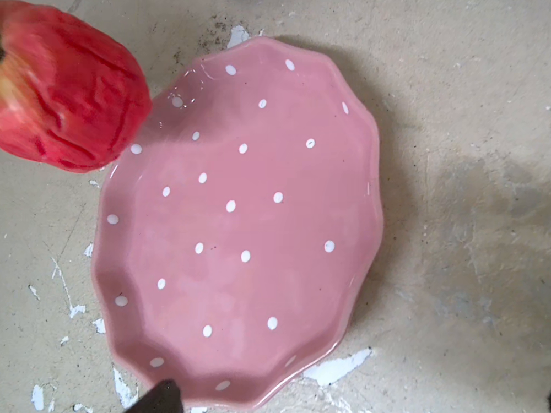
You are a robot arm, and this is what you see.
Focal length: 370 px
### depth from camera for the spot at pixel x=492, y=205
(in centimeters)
Estimated at 16.1 centimeters.

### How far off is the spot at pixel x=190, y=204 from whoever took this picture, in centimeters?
Estimated at 25.5 centimeters.

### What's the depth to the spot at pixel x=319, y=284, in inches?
That's 7.6 inches.

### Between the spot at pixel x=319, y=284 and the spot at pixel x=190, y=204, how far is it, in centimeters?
They're about 10.4 centimeters apart.

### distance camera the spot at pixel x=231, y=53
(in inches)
Approximately 9.6 inches.

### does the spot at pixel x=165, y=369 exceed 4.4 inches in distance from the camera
Yes

